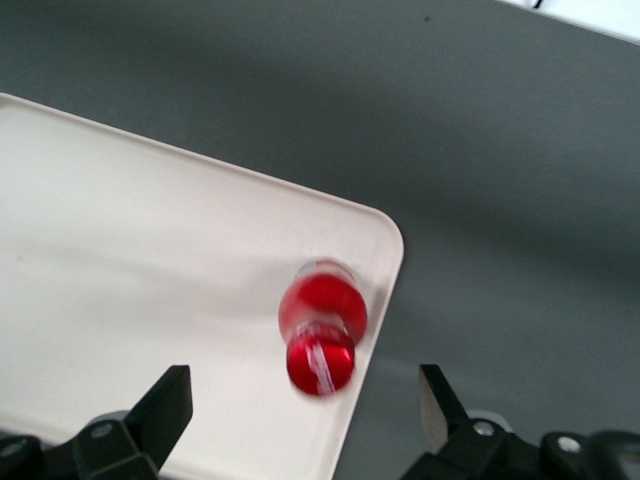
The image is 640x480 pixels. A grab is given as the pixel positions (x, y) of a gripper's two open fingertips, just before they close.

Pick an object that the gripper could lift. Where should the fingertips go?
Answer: [[267, 350], [371, 341]]

